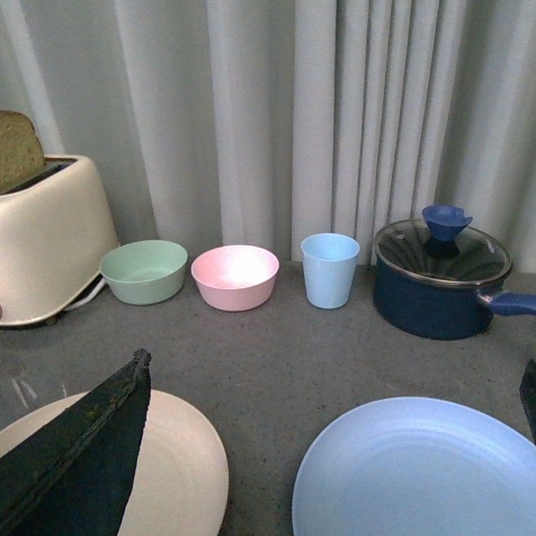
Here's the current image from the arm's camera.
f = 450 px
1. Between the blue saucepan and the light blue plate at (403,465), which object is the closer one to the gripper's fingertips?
light blue plate
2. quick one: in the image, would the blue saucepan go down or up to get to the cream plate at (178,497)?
down
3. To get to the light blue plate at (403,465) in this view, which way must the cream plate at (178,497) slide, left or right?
right
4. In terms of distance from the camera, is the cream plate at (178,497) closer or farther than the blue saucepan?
closer
